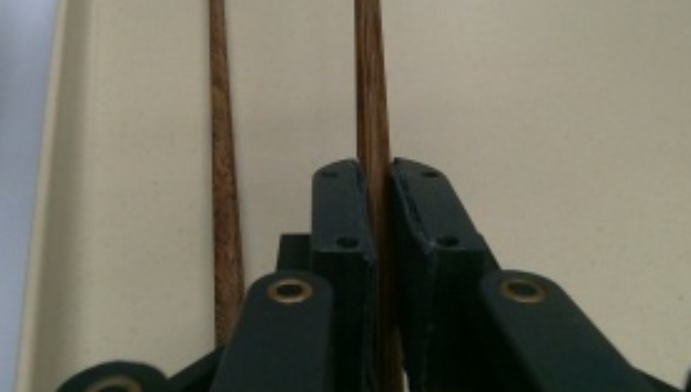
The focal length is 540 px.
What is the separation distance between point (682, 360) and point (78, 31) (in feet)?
0.63

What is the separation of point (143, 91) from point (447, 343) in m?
0.12

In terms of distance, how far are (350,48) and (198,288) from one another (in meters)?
0.10

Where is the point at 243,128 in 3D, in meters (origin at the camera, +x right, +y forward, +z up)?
(-0.030, 0.157, 0.020)

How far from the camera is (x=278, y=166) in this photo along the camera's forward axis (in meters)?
0.15

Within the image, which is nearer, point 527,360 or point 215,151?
point 527,360

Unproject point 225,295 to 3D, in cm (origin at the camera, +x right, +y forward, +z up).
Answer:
(-2.8, 12.4, -2.3)

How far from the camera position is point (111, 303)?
0.12 meters

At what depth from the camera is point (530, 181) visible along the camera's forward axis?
16.0cm

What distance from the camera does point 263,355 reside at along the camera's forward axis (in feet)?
0.20

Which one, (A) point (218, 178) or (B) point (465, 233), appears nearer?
(B) point (465, 233)

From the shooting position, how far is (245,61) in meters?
0.17

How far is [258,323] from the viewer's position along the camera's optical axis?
0.217ft

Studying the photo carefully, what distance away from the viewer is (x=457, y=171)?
15.9cm

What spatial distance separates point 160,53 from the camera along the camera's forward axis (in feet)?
0.56

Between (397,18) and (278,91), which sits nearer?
(278,91)

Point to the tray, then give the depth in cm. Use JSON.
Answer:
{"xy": [599, 63], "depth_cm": 19.8}

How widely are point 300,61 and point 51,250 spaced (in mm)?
97
